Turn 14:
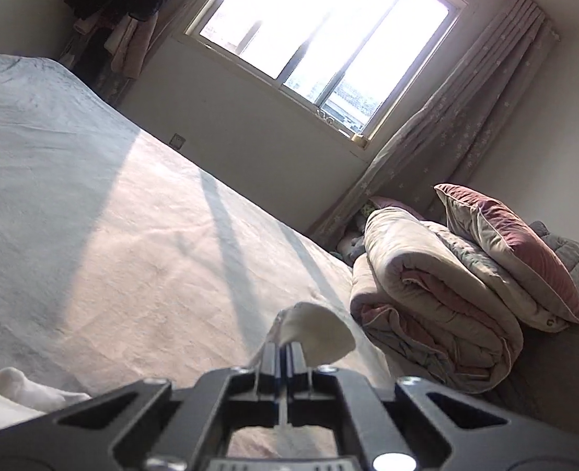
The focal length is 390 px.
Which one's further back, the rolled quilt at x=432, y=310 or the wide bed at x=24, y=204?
rolled quilt
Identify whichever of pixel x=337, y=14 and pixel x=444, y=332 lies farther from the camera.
pixel x=337, y=14
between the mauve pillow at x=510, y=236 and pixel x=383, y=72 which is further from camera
pixel x=383, y=72
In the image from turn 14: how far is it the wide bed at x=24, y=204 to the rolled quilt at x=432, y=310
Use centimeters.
89.4
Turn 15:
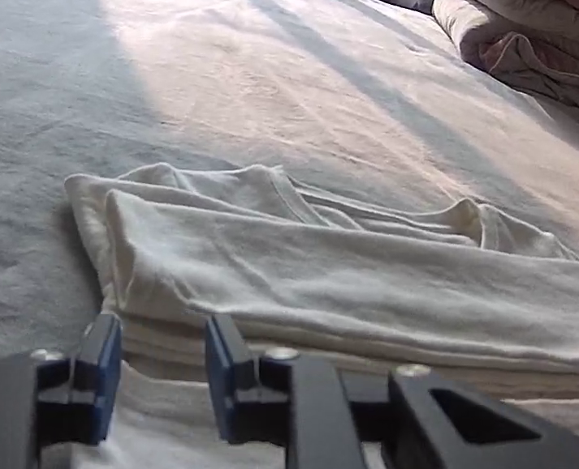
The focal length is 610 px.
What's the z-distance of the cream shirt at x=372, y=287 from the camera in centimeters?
28.5
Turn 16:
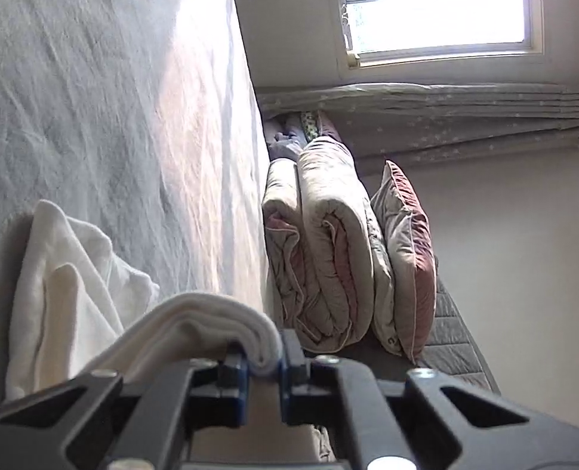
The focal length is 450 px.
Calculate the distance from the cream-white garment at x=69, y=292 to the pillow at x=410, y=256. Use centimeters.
115.5
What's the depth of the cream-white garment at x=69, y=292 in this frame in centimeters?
16.8
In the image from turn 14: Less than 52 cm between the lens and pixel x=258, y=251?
no
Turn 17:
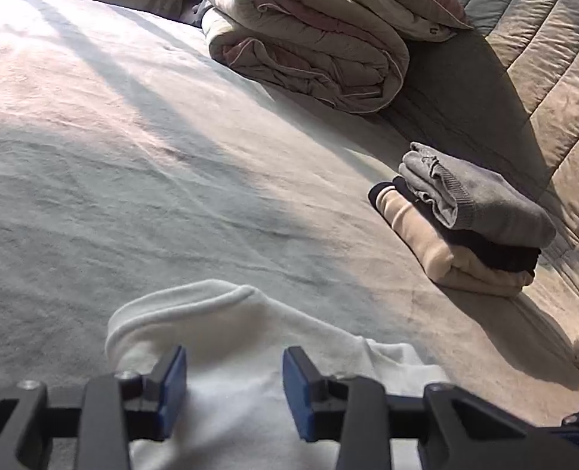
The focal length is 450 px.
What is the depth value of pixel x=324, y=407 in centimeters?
10.6
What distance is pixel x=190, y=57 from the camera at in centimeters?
87.8
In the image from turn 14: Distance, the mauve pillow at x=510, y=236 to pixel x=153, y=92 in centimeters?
219.9
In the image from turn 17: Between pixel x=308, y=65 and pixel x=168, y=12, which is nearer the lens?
pixel x=308, y=65
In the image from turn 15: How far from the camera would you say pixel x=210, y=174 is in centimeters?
34.0
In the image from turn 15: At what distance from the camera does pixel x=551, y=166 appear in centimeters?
60.9
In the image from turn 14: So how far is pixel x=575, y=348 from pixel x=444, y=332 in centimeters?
42.7
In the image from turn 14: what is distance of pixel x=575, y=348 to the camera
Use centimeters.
85.6
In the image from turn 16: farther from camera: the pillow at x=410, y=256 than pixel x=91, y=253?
yes
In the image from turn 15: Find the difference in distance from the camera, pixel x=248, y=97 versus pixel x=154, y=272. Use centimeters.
30.0
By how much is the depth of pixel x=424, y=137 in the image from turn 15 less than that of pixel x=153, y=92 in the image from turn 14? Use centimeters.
172.6
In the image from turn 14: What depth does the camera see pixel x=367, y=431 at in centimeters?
6.9
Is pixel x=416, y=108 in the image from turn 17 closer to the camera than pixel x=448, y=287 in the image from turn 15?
no
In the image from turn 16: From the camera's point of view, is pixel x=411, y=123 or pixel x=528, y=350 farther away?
pixel x=411, y=123
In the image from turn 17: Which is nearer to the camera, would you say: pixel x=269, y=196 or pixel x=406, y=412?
pixel x=406, y=412
